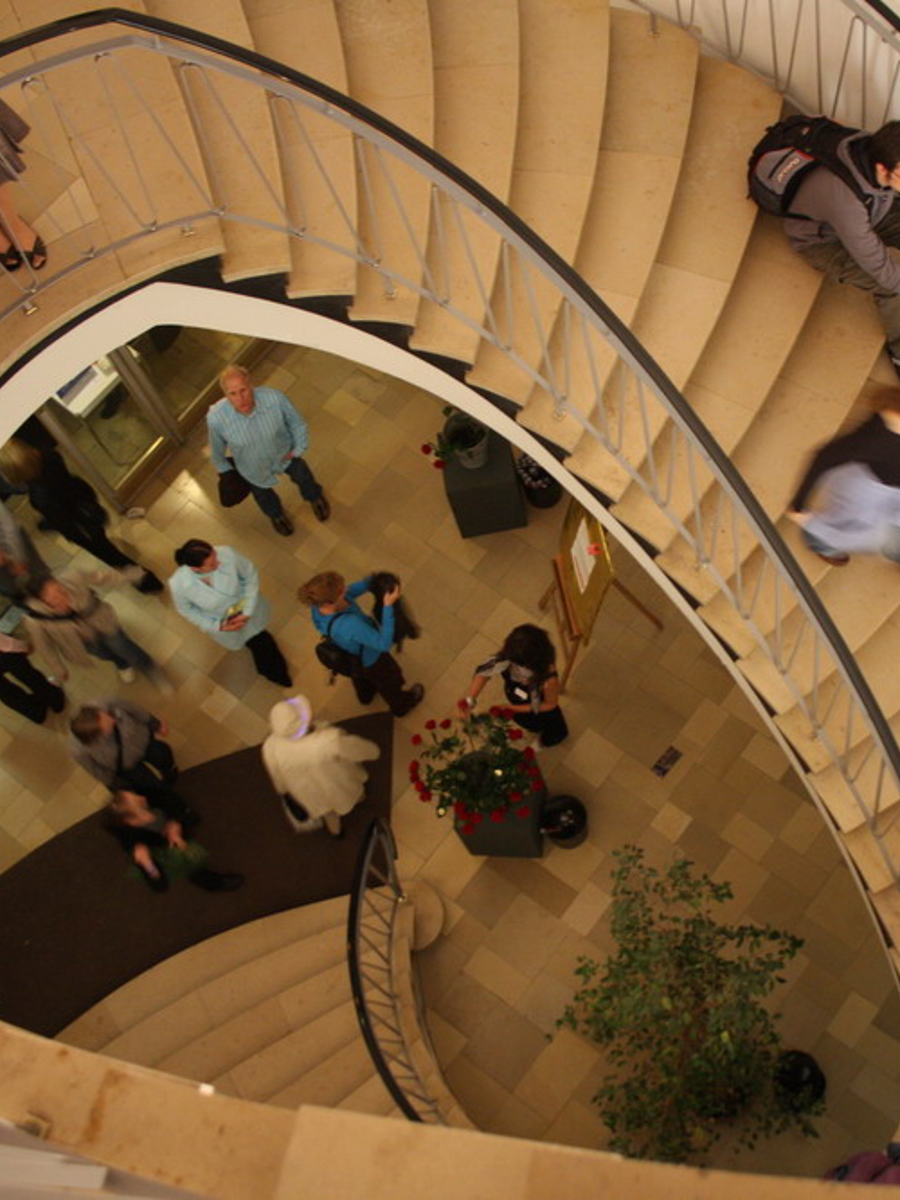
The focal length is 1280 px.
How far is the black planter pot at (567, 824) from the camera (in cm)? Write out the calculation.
Edges: (564, 793), (564, 848)
Actual span ≈ 32.2 cm
Apparent span = 848 - 793 = 55 px
Depth = focal length · actual span / apparent span = 1280 · 32.2 / 55 = 749.4 cm
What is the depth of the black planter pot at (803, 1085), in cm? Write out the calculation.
Edges: (800, 1050), (800, 1113)
Actual span ≈ 33.1 cm
Apparent span = 1113 - 1050 = 63 px
Depth = focal length · actual span / apparent span = 1280 · 33.1 / 63 = 672.5 cm
